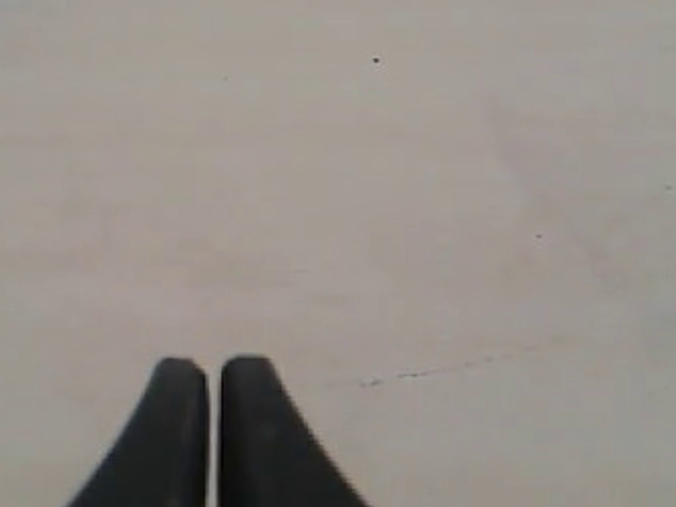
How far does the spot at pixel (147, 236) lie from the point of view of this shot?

About 40.6 centimetres.

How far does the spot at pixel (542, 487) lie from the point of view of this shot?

About 32.4 centimetres.

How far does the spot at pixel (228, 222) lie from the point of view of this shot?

About 41.6 centimetres.

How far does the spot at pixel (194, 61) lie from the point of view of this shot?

About 51.7 centimetres.

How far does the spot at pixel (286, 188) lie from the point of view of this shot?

About 43.6 centimetres.

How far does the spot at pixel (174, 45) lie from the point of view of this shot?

About 52.9 centimetres.

